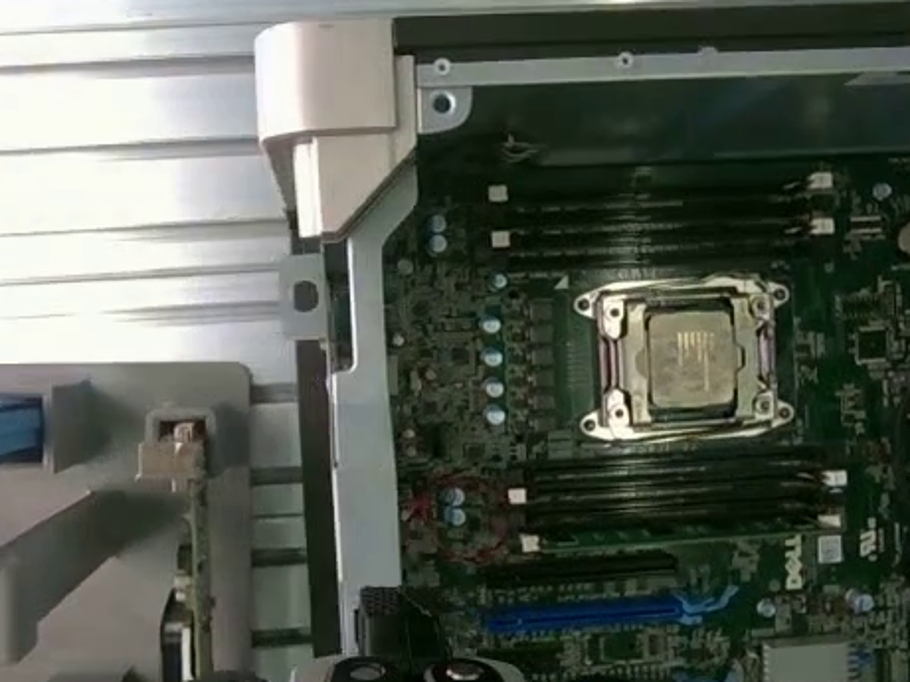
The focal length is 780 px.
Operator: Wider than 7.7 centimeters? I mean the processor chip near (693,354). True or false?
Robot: False.
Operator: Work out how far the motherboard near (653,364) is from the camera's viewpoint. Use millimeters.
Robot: 357 millimeters.
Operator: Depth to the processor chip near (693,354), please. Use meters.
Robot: 0.358 meters.
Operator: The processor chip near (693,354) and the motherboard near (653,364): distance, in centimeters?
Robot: 1.9 centimeters.
